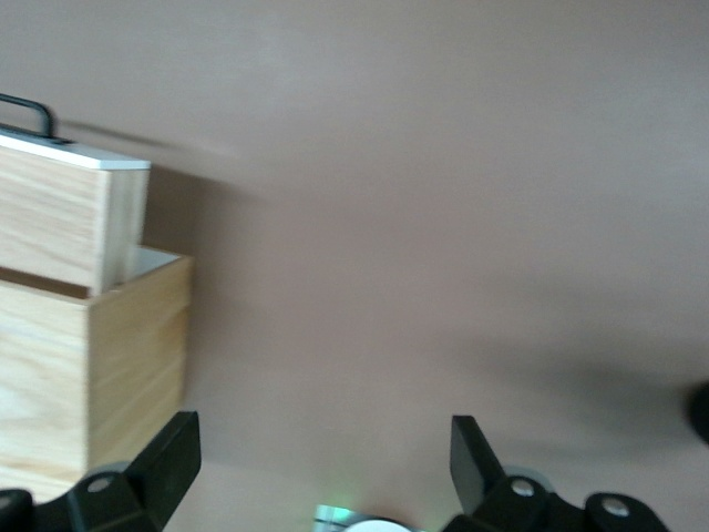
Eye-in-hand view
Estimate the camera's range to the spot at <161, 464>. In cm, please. Somewhere near 12.0 centimetres.
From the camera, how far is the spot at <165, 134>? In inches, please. That's 22.1 inches.
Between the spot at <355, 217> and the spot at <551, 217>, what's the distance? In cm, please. 24.6 centimetres or so.
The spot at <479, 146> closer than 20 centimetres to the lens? no
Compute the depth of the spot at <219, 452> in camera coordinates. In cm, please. The camera is 68.7 centimetres from the spot at <219, 452>.
